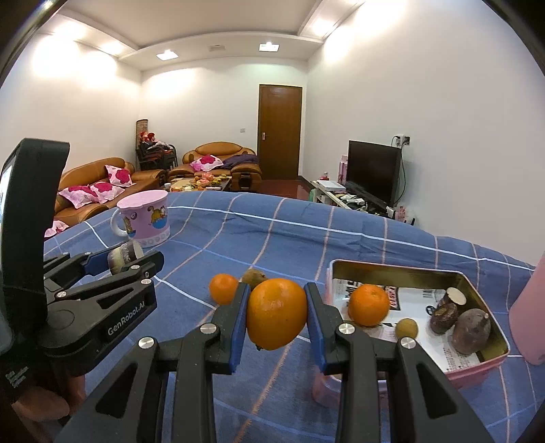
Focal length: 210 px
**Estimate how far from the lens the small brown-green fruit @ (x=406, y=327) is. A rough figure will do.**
Estimated at 16 centimetres.

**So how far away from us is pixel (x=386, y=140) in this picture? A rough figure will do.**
I'd estimate 152 centimetres.

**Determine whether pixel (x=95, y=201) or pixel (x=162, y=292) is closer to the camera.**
Pixel (x=162, y=292) is closer to the camera.

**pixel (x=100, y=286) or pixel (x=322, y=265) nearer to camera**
Should be pixel (x=100, y=286).

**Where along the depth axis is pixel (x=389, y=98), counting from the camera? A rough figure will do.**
Approximately 133 centimetres.

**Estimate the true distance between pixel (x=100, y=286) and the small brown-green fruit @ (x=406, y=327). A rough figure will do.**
roughly 25 centimetres

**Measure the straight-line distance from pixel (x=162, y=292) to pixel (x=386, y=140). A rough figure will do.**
~193 centimetres

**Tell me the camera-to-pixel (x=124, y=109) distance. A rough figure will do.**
The depth is 276 centimetres.

